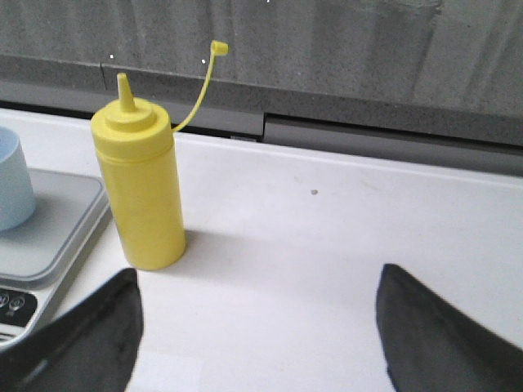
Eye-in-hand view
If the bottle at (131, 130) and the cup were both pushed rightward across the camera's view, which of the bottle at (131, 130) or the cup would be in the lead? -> the bottle
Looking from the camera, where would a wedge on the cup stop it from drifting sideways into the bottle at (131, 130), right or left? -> right
